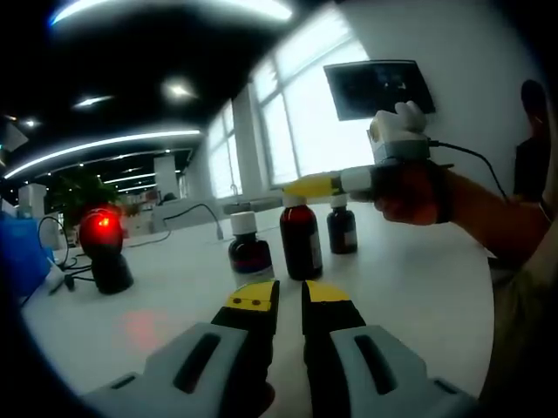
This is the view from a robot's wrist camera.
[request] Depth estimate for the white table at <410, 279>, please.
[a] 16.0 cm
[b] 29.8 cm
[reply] [a] 16.0 cm
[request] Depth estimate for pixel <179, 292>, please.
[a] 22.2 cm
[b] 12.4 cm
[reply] [a] 22.2 cm
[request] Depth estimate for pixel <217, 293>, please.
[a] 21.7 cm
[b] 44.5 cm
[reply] [a] 21.7 cm
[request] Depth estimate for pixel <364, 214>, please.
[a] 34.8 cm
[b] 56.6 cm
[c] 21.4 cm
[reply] [b] 56.6 cm
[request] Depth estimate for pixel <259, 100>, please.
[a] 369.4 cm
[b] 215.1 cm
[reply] [b] 215.1 cm
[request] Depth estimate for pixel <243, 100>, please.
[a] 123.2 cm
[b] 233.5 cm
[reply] [b] 233.5 cm
